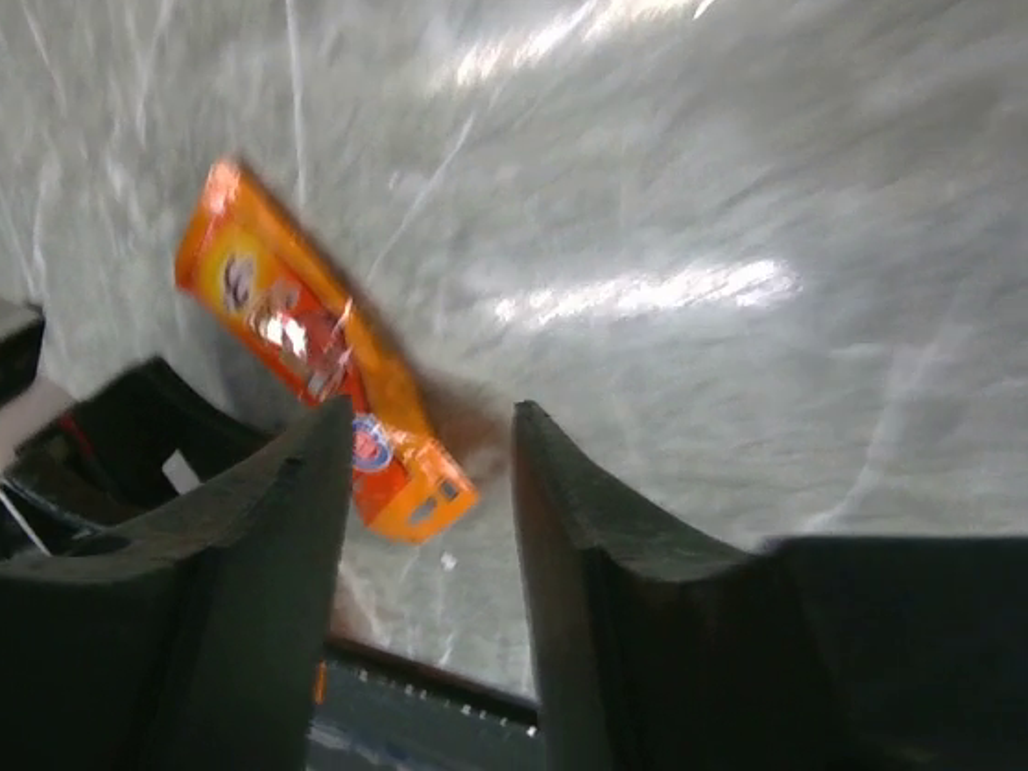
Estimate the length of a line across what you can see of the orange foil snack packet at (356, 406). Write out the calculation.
True size ~ 17.8 cm
Endpoints: (197, 204), (449, 524)
Apparent size = sqrt((449 - 197)**2 + (524 - 204)**2) = 407 px
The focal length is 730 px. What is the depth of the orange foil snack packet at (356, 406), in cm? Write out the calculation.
Distance from the camera = focal length * true size / apparent size = 730 * 17.8 / 407 = 31.9 cm
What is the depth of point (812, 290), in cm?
20.0
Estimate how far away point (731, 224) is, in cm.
20.6
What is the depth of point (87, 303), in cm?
46.3
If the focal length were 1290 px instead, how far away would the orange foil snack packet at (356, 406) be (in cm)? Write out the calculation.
Distance from the camera = focal length * true size / apparent size = 1290 * 17.8 / 407 = 56.4 cm
